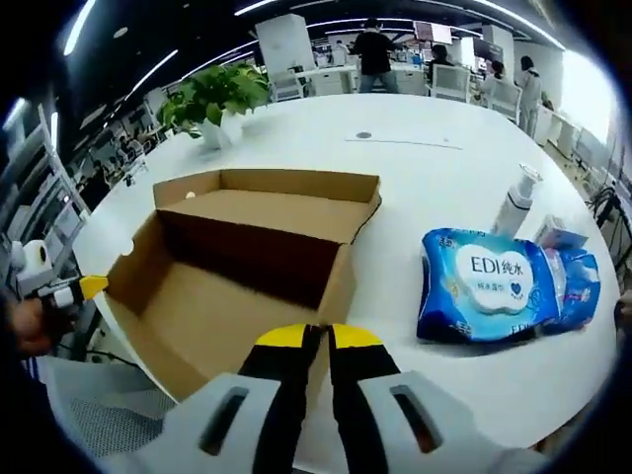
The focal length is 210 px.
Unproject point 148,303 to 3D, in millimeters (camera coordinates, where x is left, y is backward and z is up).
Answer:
(256, -226, -107)

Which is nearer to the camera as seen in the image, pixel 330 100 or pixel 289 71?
pixel 330 100

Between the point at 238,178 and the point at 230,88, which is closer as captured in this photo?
the point at 238,178

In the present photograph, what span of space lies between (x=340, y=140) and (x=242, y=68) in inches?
16.47

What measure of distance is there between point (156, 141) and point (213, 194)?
593.0cm

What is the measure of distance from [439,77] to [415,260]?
2486 millimetres

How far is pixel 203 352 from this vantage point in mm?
181

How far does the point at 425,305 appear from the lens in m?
0.15

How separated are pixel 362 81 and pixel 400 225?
2794 millimetres

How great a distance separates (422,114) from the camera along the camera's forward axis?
0.55m

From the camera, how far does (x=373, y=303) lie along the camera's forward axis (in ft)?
0.65

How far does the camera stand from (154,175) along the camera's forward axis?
67.3 cm

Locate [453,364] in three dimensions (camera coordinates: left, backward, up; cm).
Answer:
(-12.9, -13.4, -12.4)

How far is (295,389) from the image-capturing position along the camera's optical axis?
6.0 centimetres

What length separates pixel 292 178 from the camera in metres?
0.32

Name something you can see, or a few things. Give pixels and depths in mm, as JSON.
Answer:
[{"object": "blue wipes pack", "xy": [484, 286], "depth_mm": 143}, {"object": "white table", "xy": [434, 178], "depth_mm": 313}]

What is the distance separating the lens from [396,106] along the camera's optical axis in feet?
2.07

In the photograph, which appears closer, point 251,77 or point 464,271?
point 464,271
